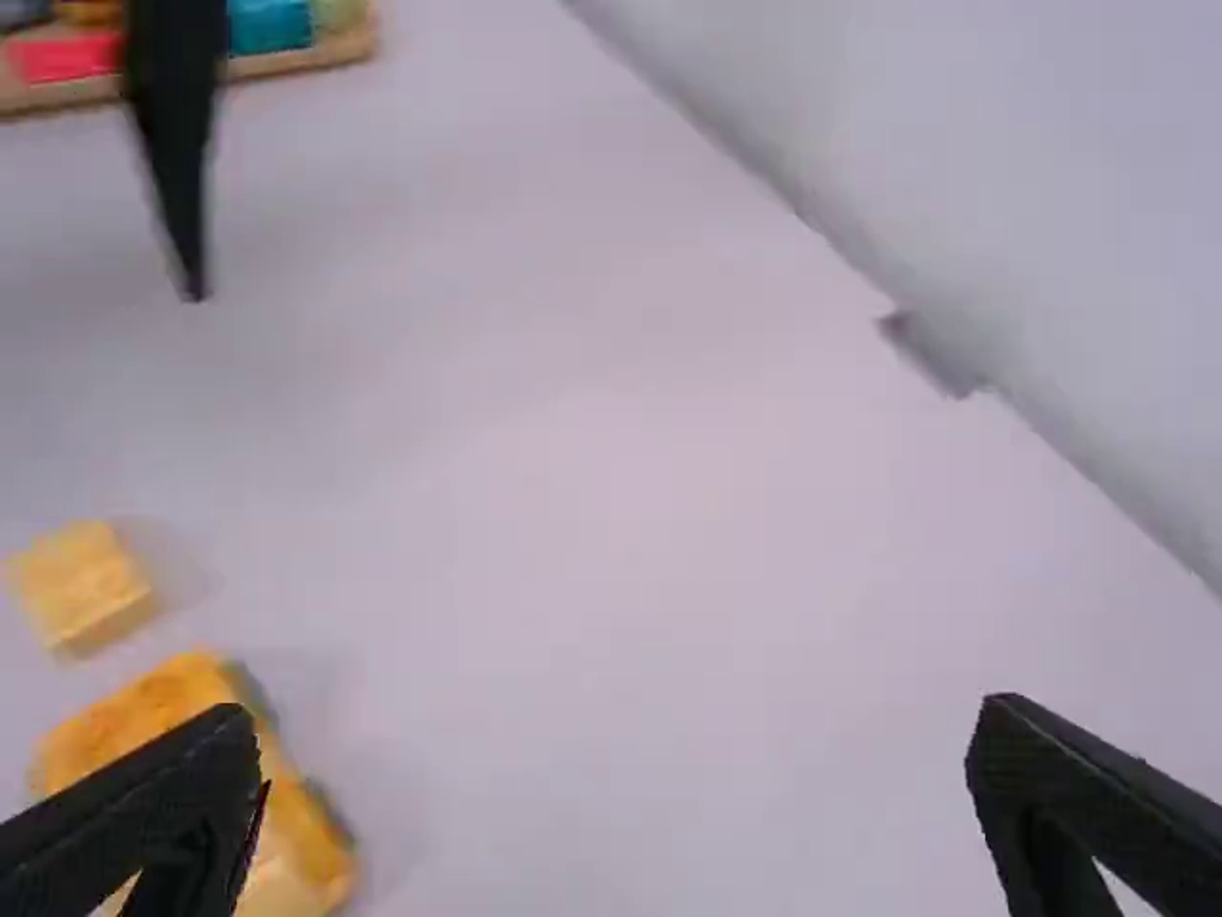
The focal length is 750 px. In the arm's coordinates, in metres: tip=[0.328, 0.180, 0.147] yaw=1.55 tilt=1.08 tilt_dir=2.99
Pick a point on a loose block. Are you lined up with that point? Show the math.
Loose block: pixel (83, 585)
Going straight down, the gripper lands at: (495, 893)
Error right in the image: about -0.149 m
Error up in the image: about 0.087 m
Image right, in the arm's axes = (cos(yaw), sin(yaw)) = (cos(1.55), sin(1.55)) = (0.021, 1.000)
Image up, in the arm's axes = (-sin(yaw), cos(yaw)) = (-1.000, 0.021)
Move = error right * image right + error up * image up = -0.149 * (0.021, 1.000) + 0.087 * (-1.000, 0.021) = (-0.090, -0.147) m
New position = tip + move = (0.328, 0.180) + (-0.090, -0.147) = (0.238, 0.033) m
Length of the move = sqrt((-0.090)^2 + (-0.147)^2) = 0.172 m
Lined up (within 0.02 m)? 0.172 >= 0.02, so no
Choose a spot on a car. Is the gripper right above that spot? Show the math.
Car: pixel (306, 843)
Going straight down, the gripper lands at: (495, 893)
Error right in the image: about -0.057 m
Error up in the image: about 0.008 m
Image right, in the arm's axes = (cos(yaw), sin(yaw)) = (cos(1.55), sin(1.55)) = (0.021, 1.000)
Image up, in the arm's axes = (-sin(yaw), cos(yaw)) = (-1.000, 0.021)
Move = error right * image right + error up * image up = -0.057 * (0.021, 1.000) + 0.008 * (-1.000, 0.021) = (-0.009, -0.057) m
New position = tip + move = (0.328, 0.180) + (-0.009, -0.057) = (0.319, 0.123) m
Length of the move = sqrt((-0.009)^2 + (-0.057)^2) = 0.058 m
Lined up (within 0.02 m)? 0.058 >= 0.02, so no
